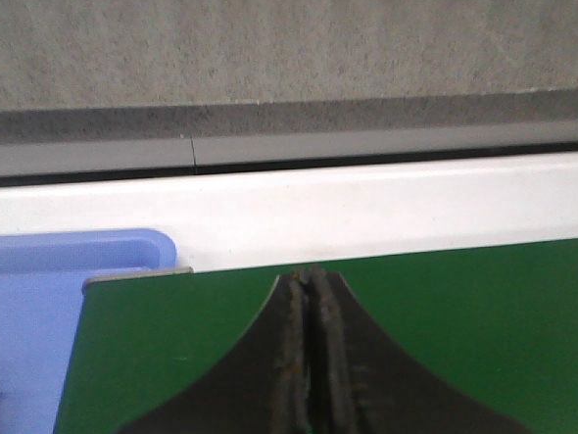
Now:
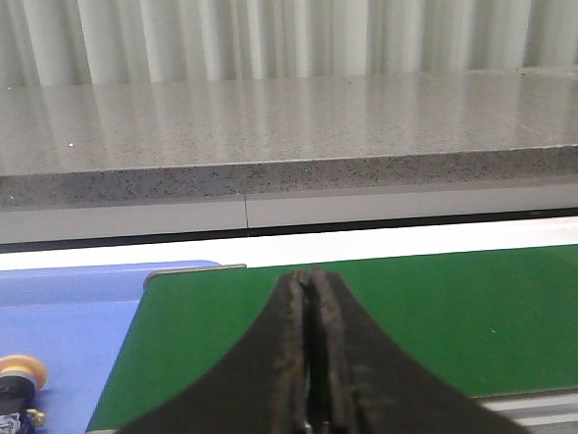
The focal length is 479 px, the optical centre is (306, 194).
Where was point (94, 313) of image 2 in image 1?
[33, 288]
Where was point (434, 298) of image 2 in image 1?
[385, 323]
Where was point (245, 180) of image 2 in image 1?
[189, 122]
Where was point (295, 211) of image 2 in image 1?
[246, 150]
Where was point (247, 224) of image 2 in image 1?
[194, 161]
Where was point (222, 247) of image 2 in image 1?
[168, 192]
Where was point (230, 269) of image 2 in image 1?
[176, 276]
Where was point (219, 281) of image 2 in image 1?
[165, 295]
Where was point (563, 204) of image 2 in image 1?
[523, 142]
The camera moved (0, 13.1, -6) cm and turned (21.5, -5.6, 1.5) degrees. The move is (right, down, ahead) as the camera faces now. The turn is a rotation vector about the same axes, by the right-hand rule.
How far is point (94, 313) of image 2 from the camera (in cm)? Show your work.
In image 1: (33, 288)
Lens distortion: small
Corrected for the turn = (33, 288) rotated by (-21.5, 5.6, -1.5) degrees = (60, 497)
Disparity in y = 497 - 313 = 184 px
Pixels from centre = 497 - 194 = 303 px
Depth = (focal length × move down - pixels from centre × move ahead) / disparity = (479 × 13.1 - 303 × (-6)) / 184 = (6274.9 - (-1818)) / 184 = 8092.9 / 184 = 44.0 cm
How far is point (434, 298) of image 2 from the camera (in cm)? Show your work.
In image 1: (385, 323)
Lens distortion: small
Corrected for the turn = (385, 323) rotated by (-21.5, 5.6, -1.5) degrees = (463, 553)
Disparity in y = 553 - 298 = 255 px
Pixels from centre = 553 - 194 = 359 px
Depth = (focal length × move down - pixels from centre × move ahead) / disparity = (479 × 13.1 - 359 × (-6)) / 255 = (6274.9 - (-2154)) / 255 = 8428.9 / 255 = 33.1 cm
